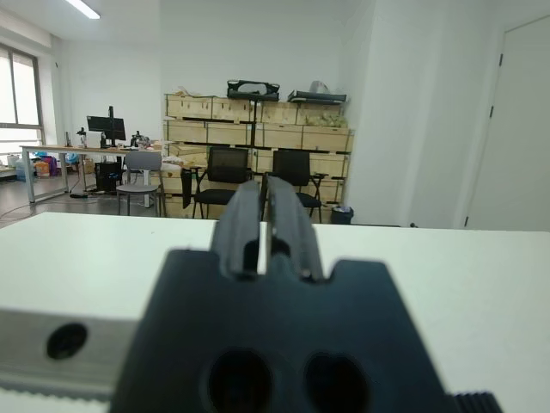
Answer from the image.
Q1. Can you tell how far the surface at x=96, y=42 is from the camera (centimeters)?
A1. Looks like 374.1 cm.

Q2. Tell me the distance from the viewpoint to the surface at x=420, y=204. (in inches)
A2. About 100.8 in from the camera.

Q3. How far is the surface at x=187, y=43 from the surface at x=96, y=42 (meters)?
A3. Looks like 1.876 m.

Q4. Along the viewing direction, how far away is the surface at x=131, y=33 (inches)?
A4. Estimated at 141.6 in.

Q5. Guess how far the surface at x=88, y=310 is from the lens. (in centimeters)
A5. 31.1 cm or so.

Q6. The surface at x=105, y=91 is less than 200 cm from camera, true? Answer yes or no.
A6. No

